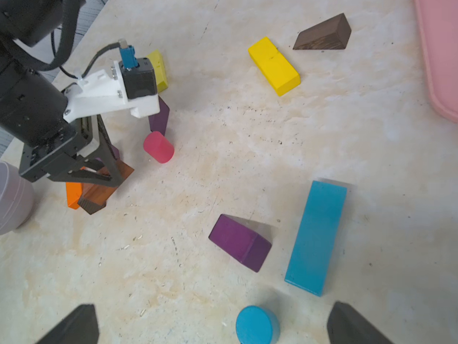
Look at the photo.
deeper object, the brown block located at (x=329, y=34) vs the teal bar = the brown block
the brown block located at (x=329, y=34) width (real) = 3.2 cm
